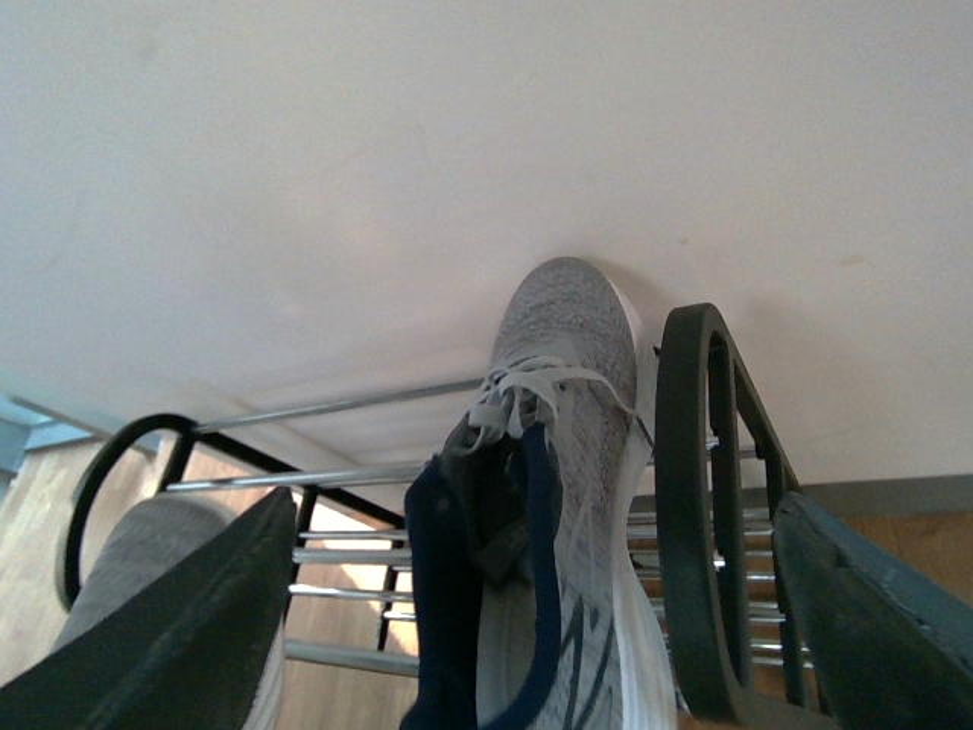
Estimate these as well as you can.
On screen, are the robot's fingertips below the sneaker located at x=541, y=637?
No.
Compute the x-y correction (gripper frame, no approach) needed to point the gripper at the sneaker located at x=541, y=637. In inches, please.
Move 0.4 in right and 3.9 in down.
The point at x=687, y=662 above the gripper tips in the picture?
No.
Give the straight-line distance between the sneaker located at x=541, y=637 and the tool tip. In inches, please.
4.4 in away.
